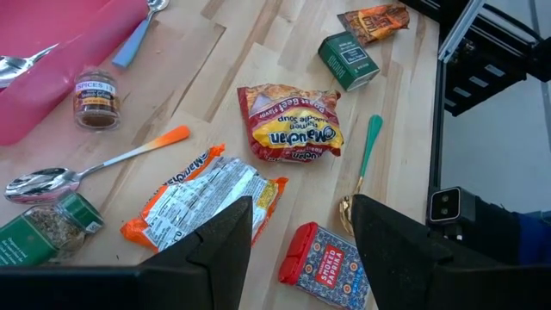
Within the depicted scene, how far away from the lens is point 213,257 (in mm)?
61

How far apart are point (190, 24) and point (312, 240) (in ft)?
1.090

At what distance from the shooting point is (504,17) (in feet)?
2.090

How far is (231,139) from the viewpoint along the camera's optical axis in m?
0.344

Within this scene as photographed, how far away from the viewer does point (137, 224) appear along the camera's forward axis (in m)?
0.259

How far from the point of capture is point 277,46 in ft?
1.386

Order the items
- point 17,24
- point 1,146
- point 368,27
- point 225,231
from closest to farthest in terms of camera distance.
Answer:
1. point 225,231
2. point 1,146
3. point 17,24
4. point 368,27

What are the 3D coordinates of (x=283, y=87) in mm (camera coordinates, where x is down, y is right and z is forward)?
(-91, 8, 361)

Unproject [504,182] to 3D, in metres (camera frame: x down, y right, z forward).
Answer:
(0.143, 1.326, 1.611)

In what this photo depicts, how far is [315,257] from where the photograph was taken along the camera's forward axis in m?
0.275

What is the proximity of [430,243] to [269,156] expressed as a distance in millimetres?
260

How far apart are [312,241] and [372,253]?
0.654 ft

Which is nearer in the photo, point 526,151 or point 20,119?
point 20,119

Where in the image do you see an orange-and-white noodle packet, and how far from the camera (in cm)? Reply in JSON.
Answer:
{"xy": [207, 202], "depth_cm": 27.0}

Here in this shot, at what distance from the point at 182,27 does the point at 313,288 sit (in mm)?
368

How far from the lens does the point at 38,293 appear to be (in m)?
0.036

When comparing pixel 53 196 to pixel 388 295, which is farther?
pixel 53 196

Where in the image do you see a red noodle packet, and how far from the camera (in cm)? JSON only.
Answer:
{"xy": [289, 122], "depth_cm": 32.8}

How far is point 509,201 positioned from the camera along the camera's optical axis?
156.1cm
